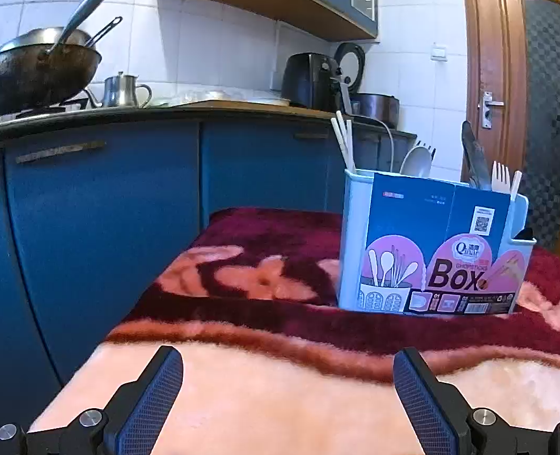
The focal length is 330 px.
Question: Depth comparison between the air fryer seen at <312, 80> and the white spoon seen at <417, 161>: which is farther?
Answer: The air fryer sits farther back.

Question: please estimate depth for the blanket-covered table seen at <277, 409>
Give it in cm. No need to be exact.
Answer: It's 16cm away.

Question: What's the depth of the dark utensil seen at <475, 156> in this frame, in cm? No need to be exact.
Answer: Looks like 24cm.

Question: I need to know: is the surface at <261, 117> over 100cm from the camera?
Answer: no

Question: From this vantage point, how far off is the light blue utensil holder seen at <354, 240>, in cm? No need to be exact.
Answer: Its depth is about 26cm.

